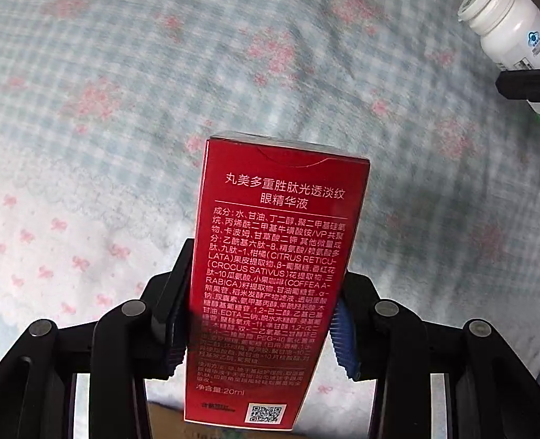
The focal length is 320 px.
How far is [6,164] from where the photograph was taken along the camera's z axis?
0.176 metres

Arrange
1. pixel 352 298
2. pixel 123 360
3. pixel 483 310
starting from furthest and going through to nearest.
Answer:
pixel 483 310 → pixel 352 298 → pixel 123 360

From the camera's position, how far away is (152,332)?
3.02 inches

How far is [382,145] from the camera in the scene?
22.3 centimetres

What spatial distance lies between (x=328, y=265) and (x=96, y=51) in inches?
8.58

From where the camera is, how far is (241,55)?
204mm

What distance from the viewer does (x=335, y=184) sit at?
81 millimetres

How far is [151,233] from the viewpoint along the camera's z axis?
19.8cm

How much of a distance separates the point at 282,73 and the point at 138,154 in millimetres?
114

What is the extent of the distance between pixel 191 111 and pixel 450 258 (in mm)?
231

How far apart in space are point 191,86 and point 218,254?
0.157 meters

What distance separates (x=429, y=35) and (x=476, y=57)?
6.4 centimetres

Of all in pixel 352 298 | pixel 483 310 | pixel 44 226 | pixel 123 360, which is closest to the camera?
pixel 123 360

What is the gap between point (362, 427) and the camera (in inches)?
9.09

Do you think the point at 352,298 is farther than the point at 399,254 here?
No

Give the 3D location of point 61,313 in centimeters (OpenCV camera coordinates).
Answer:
(-14.7, 7.2, 18.7)

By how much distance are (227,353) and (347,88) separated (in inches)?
7.76

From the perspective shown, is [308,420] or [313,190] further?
[308,420]

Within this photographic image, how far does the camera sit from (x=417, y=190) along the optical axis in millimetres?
229

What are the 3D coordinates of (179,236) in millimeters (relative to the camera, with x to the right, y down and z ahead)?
(-58, 11, 201)

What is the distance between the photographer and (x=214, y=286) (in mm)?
85

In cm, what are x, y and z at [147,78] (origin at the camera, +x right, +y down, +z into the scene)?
(-8.4, -9.5, 19.3)

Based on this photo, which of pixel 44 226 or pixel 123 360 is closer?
pixel 123 360
